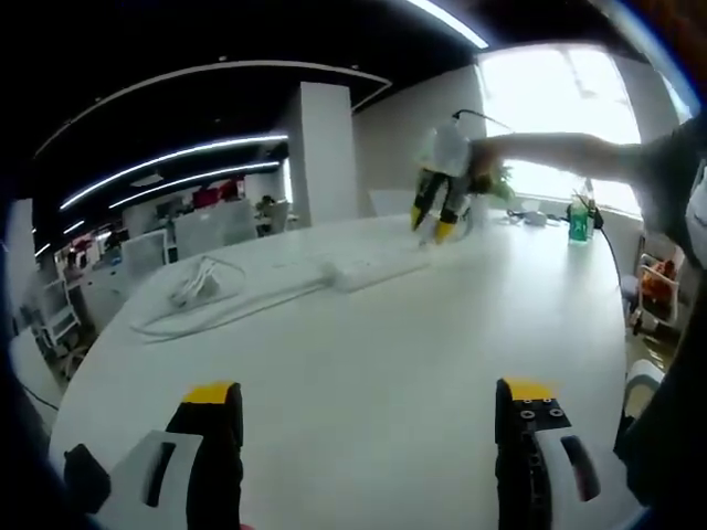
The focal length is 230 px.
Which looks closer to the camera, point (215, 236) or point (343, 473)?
point (343, 473)

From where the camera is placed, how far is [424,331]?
0.221m

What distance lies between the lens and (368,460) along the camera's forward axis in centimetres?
10.2

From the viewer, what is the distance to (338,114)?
260.8 centimetres

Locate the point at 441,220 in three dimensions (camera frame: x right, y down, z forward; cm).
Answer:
(13.4, -9.1, 37.7)

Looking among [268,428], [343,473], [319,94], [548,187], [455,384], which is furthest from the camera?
[319,94]

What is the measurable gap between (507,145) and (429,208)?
0.625ft

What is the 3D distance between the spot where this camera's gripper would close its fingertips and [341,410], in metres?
0.047

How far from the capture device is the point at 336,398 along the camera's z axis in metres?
0.151

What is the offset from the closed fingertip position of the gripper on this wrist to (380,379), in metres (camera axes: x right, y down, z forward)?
(0.016, 0.030, 0.043)

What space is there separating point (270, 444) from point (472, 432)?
12.7 centimetres

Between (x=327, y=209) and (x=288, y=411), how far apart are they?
301.2 cm

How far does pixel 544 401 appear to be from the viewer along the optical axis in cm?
6.5

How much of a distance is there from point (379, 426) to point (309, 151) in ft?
10.100

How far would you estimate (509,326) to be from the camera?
0.685 ft

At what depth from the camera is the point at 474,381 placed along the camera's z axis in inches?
5.92

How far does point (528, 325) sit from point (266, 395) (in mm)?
261

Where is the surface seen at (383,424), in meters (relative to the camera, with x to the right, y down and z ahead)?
(0.014, 0.096, 0.127)

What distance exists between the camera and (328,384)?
0.535ft

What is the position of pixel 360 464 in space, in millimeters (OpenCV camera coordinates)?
(-1, 107, 100)

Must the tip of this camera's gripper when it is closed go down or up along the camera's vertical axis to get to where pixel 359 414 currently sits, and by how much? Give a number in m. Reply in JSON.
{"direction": "down", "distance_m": 0.043}

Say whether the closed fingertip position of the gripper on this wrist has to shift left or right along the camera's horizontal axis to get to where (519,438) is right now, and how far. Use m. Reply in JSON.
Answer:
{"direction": "right", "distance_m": 0.056}

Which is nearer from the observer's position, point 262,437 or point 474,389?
point 262,437

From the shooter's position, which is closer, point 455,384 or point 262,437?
point 262,437

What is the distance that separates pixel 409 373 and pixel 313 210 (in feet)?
9.652

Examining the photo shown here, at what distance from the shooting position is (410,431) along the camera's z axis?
120 mm

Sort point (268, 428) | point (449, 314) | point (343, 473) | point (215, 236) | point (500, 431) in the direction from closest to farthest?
point (500, 431) → point (343, 473) → point (268, 428) → point (449, 314) → point (215, 236)
